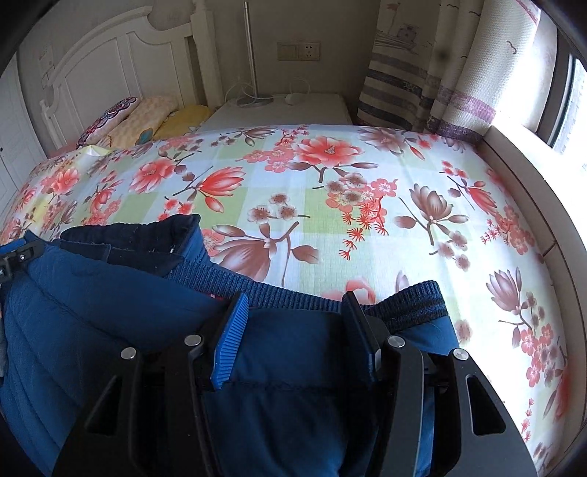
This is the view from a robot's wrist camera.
Question: Estimate the camera's range to the spot at column 470, row 123. I need it in inches.
Answer: 9.3 inches

Question: Checking: how far is the spot at column 470, row 123 from the spot at column 193, row 109? I need it in inches.
Answer: 38.1 inches

Question: Would the spot at column 193, row 109 be farther from the viewpoint than the spot at column 278, row 180? Write 1 for yes and 0 for no.
Answer: 1

Question: Now find how far the spot at column 278, row 180 is from the spot at column 409, row 254. I need it in inches.
Answer: 5.6 inches

Question: What's the range from the camera to the spot at column 488, row 225? I need it in inches.
Answer: 7.1 inches

